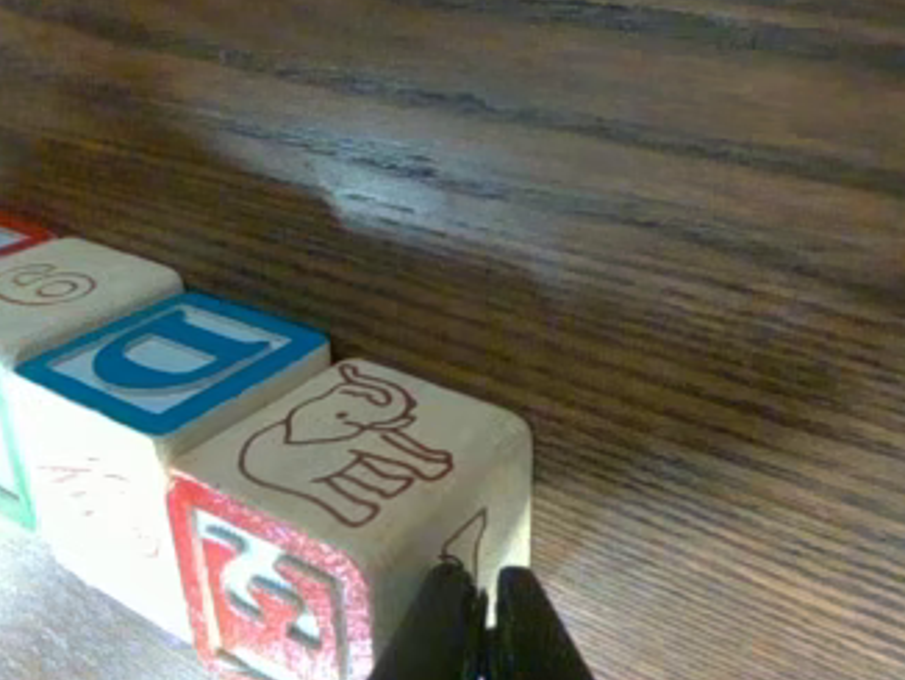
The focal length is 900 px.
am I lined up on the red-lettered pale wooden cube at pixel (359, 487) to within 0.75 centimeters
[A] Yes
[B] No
B
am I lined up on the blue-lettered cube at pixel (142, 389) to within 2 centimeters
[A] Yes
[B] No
B
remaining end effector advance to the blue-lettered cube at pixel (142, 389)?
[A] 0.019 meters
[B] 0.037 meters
A
